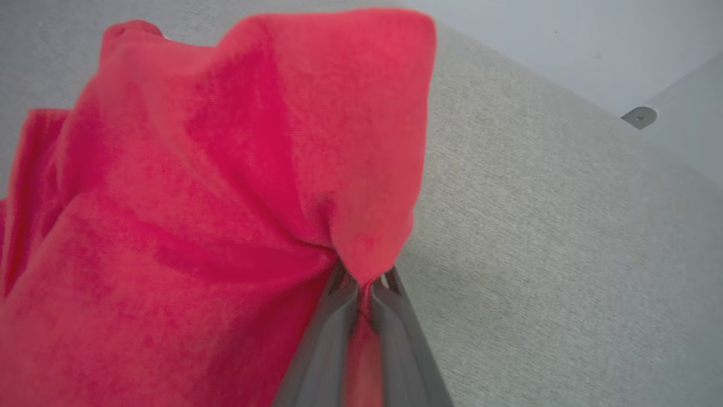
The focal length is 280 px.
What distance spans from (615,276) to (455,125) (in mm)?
160

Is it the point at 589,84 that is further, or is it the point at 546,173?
the point at 589,84

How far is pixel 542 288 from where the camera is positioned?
0.18 meters

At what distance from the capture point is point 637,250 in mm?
208

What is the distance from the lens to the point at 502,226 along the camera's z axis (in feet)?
0.62

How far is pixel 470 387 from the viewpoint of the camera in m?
0.16

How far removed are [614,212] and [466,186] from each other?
131 mm

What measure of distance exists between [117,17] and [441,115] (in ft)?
0.81

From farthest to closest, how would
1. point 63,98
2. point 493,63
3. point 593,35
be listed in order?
point 593,35, point 493,63, point 63,98

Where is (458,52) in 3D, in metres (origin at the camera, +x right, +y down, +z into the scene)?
(0.087, -0.133, 0.244)

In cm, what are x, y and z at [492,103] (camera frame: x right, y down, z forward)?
(10.9, -8.2, 22.8)

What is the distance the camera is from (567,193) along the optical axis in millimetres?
211

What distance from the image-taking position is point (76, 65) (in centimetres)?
17.2

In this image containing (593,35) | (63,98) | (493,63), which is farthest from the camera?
(593,35)

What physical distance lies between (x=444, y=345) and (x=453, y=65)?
0.21m

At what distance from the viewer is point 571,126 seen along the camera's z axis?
23.9 centimetres

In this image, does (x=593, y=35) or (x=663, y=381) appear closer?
(x=663, y=381)

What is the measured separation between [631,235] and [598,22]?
290mm

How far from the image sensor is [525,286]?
17.9 cm

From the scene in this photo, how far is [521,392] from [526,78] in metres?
0.25

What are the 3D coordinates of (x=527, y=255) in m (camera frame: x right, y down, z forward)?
(0.112, 0.036, 0.186)

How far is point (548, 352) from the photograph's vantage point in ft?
0.56
